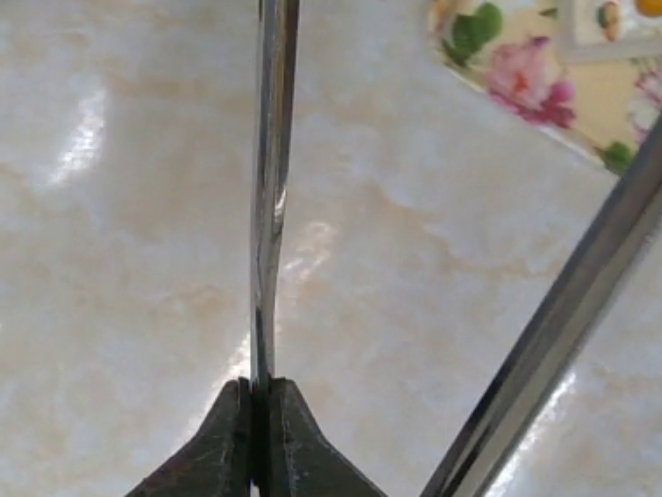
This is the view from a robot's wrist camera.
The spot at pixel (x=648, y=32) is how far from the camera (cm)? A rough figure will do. 26
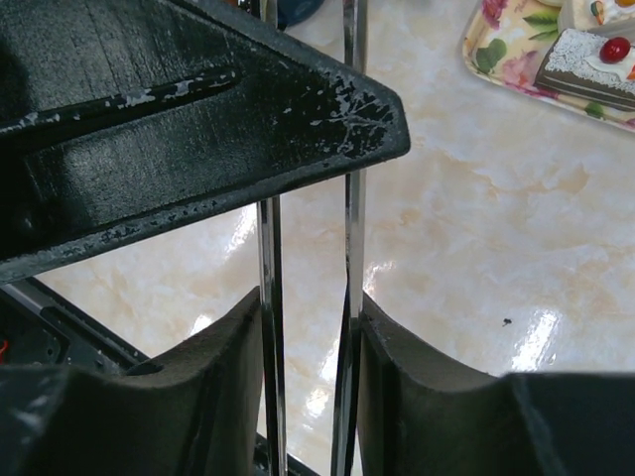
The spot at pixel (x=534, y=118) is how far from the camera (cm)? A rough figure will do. 27
